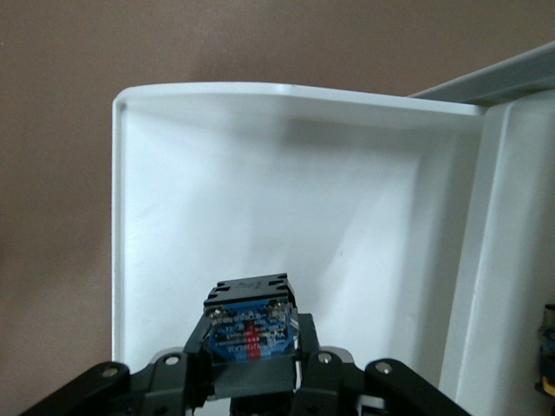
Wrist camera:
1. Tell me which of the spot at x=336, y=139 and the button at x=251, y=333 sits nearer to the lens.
button at x=251, y=333
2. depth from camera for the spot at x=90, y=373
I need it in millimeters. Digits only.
108
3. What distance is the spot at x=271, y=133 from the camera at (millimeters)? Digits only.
205
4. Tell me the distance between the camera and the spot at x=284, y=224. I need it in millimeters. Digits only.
218
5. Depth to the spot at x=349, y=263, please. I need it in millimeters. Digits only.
228
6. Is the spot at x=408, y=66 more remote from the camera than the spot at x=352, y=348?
Yep.
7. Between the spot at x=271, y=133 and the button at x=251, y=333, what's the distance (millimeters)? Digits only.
122
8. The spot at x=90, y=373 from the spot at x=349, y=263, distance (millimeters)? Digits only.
163
